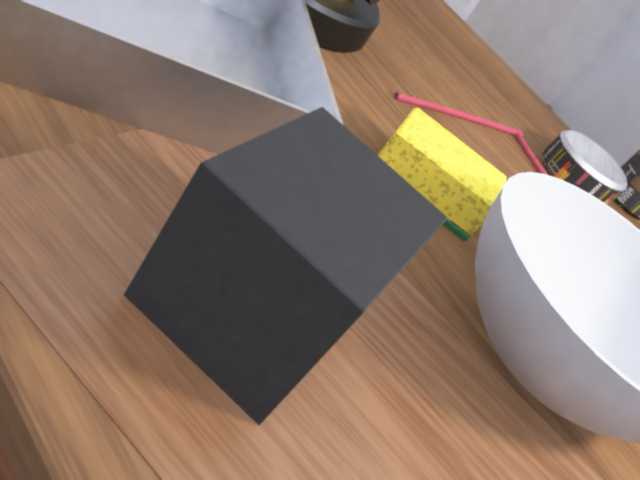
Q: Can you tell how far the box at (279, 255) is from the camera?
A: about 10.5 inches
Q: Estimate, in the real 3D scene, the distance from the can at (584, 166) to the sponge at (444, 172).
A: about 9.7 inches
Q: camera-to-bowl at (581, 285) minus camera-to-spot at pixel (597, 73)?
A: about -135.2 inches
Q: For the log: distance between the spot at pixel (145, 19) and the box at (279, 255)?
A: about 11.3 inches
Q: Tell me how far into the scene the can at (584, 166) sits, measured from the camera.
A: about 26.8 inches
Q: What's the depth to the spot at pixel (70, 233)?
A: about 12.7 inches
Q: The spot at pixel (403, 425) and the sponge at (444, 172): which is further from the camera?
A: the sponge at (444, 172)
